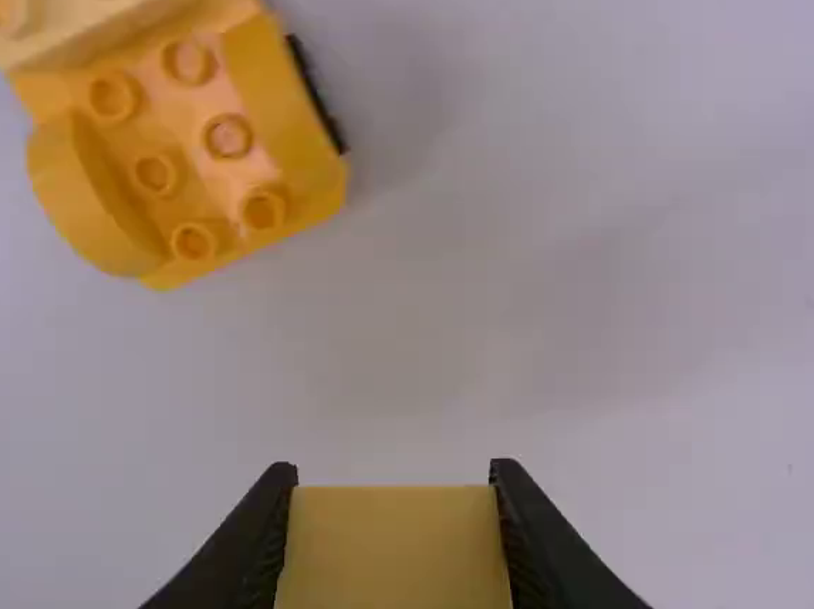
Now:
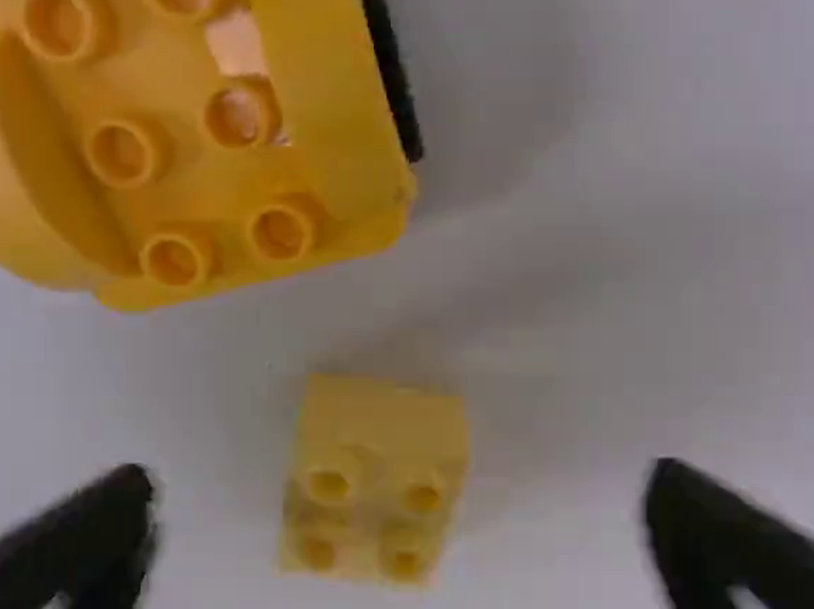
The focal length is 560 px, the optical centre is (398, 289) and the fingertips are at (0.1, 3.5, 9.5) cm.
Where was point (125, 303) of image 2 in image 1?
[163, 280]
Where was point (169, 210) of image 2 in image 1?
[186, 208]
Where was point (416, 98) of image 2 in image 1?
[340, 115]
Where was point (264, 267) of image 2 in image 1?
[255, 237]
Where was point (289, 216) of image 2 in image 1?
[265, 200]
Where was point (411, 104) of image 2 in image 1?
[337, 117]
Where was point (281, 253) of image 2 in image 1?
[264, 225]
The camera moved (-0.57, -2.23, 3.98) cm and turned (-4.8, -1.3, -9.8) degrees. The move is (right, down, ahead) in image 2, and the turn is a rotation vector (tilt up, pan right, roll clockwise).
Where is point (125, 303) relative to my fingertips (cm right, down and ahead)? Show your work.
Same point in image 1: (163, 280)
Lens distortion: small
Without the rotation = (163, 280) rotated by (4.8, 1.3, 9.8) degrees = (185, 195)
Disparity in y = 195 - 303 = -108 px
Pixels from centre = 195 - 289 = -94 px
Depth = (focal length * move down - pixels from centre * move ahead) / disparity = (560 * (-2.23) - (-94) * 3.98) / (-108) = (-1248.8 - (-374.12)) / (-108) = -874.68 / (-108) = 8.1 cm
Right of the camera = (x - centre x) * depth / focal length = (125 - 398) * 8.1 / 560 = -3.9 cm
Down from the camera = (y - centre y) * depth / focal length = (303 - 289) * 8.1 / 560 = 0.2 cm
Offset = (right, down, depth) - fingertips = (-3.9, 0.2, 8.1) - (0.1, 3.5, 9.5) = (-4.0, -3.3, -1.4) cm
Between the fingers? no
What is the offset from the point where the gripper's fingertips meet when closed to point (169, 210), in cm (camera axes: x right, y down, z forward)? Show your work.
Same point in image 1: (186, 208)
Lens distortion: small
Without the rotation = (186, 208) rotated by (4.8, 1.3, 9.8) degrees = (218, 126)
Disparity in y = 126 - 210 = -84 px
Pixels from centre = 126 - 289 = -163 px
Depth = (focal length * move down - pixels from centre * move ahead) / disparity = (560 * (-2.23) - (-163) * 3.98) / (-84) = (-1248.8 - (-648.74)) / (-84) = -600.06 / (-84) = 7.1 cm
Right of the camera = (x - centre x) * depth / focal length = (169 - 398) * 7.1 / 560 = -2.9 cm
Down from the camera = (y - centre y) * depth / focal length = (210 - 289) * 7.1 / 560 = -1.0 cm
Offset = (right, down, depth) - fingertips = (-2.9, -1.0, 7.1) - (0.1, 3.5, 9.5) = (-3.0, -4.5, -2.4) cm
Between the fingers? no
